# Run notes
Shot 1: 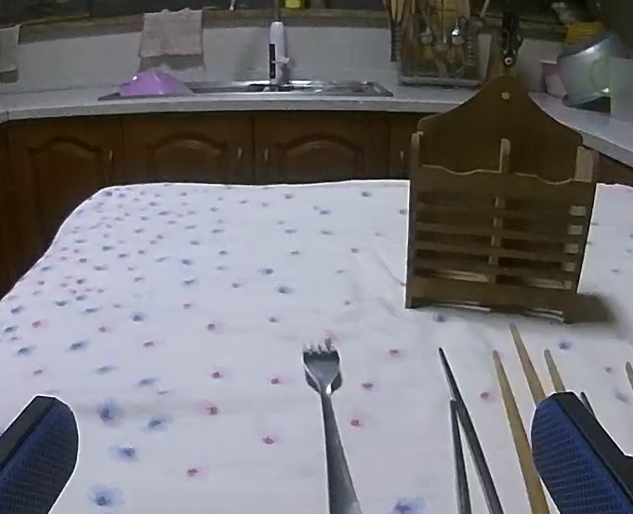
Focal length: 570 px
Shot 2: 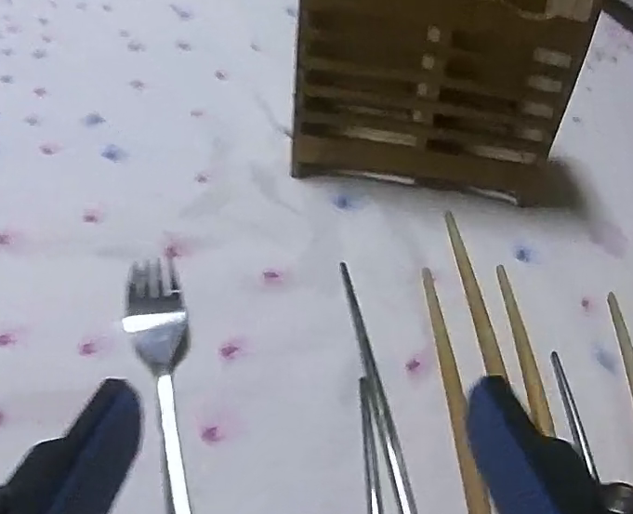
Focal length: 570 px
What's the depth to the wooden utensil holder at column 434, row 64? 266 mm.
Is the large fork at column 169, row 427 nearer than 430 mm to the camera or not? Yes.
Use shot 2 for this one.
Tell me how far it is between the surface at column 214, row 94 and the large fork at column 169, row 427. 241 mm.
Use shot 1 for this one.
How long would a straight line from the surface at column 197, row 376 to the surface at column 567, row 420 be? 297 mm.
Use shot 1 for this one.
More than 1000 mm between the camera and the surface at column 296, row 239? No.
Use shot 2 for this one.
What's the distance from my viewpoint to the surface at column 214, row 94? 369 mm.
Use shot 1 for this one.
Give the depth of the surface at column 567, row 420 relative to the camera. 95 mm.
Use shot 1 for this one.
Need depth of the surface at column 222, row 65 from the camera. 1907 mm.
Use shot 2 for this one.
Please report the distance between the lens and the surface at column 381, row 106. 287 mm.
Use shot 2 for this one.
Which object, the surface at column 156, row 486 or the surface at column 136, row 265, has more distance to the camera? The surface at column 136, row 265.
